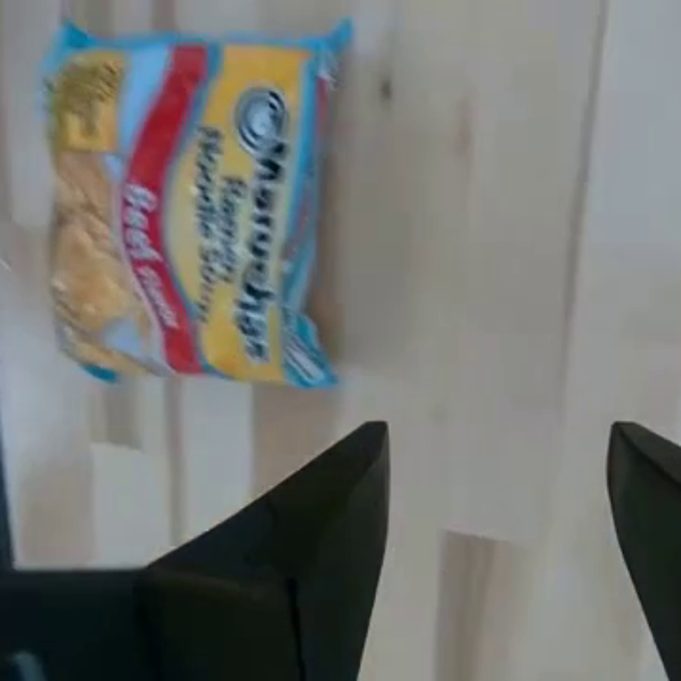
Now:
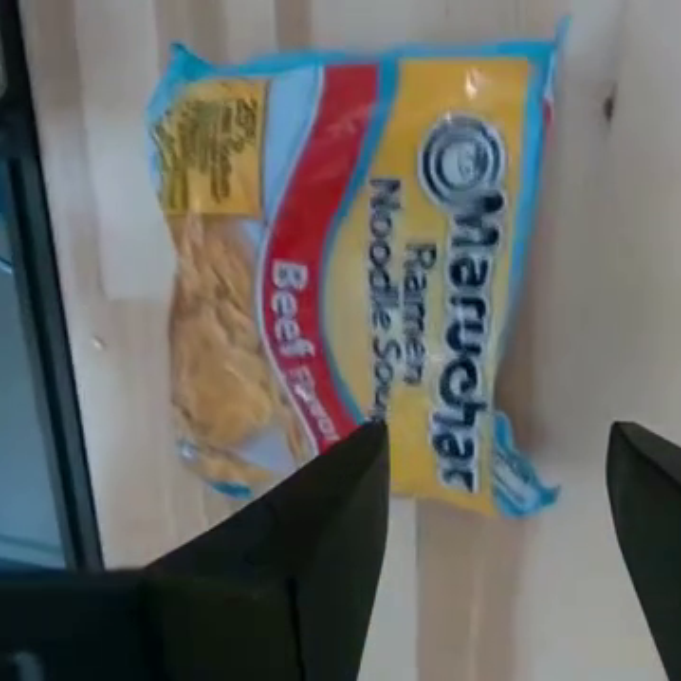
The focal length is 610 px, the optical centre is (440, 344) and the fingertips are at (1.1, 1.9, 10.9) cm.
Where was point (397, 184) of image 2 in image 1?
[218, 133]
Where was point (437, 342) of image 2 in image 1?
[241, 249]
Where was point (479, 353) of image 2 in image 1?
[268, 255]
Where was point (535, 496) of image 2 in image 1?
[324, 376]
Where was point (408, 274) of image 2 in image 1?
[223, 198]
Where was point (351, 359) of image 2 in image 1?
[185, 263]
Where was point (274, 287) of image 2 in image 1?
[128, 206]
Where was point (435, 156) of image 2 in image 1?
[244, 114]
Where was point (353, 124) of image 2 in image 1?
[189, 88]
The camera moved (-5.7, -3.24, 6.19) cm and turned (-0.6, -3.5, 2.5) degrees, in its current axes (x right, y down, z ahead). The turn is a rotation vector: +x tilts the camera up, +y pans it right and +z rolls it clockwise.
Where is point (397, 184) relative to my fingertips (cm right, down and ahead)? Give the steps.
Same point in image 1: (218, 133)
Lens distortion: small
Corrected for the turn = (218, 133) rotated by (0.6, 3.5, -2.5) degrees = (250, 139)
Shift in x = 250 − 397 = -147 px
Pixels from centre = 250 − 440 = -190 px
Depth = (focal length × move right − pixels from centre × move ahead) / shift = (610 × (-5.7) − (-190) × 6.19) / (-147) = (-3477 − (-1176.1)) / (-147) = -2300.9 / (-147) = 15.7 cm
Right of the camera = (x − centre x) × depth / focal length = (397 − 440) × 15.7 / 610 = -1.1 cm
Down from the camera = (y − centre y) × depth / focal length = (184 − 344) × 15.7 / 610 = -4.1 cm
Offset = (right, down, depth) − fingertips = (-1.1, -4.1, 15.7) − (1.1, 1.9, 10.9) = (-2.2, -6.0, 4.8) cm
Would the fingertips close on that exact spot? no
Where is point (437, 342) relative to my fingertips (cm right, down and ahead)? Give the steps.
Same point in image 1: (241, 249)
Lens distortion: small
Corrected for the turn = (241, 249) rotated by (0.6, 3.5, -2.5) degrees = (277, 252)
Shift in x = 277 − 437 = -160 px
Pixels from centre = 277 − 440 = -163 px
Depth = (focal length × move right − pixels from centre × move ahead) / shift = (610 × (-5.7) − (-163) × 6.19) / (-160) = (-3477 − (-1008.97)) / (-160) = -2468.03 / (-160) = 15.4 cm
Right of the camera = (x − centre x) × depth / focal length = (437 − 440) × 15.4 / 610 = -0.1 cm
Down from the camera = (y − centre y) × depth / focal length = (342 − 344) × 15.4 / 610 = -0.1 cm
Offset = (right, down, depth) − fingertips = (-0.1, -0.1, 15.4) − (1.1, 1.9, 10.9) = (-1.2, -2.0, 4.5) cm
Would the fingertips close on that exact spot? no
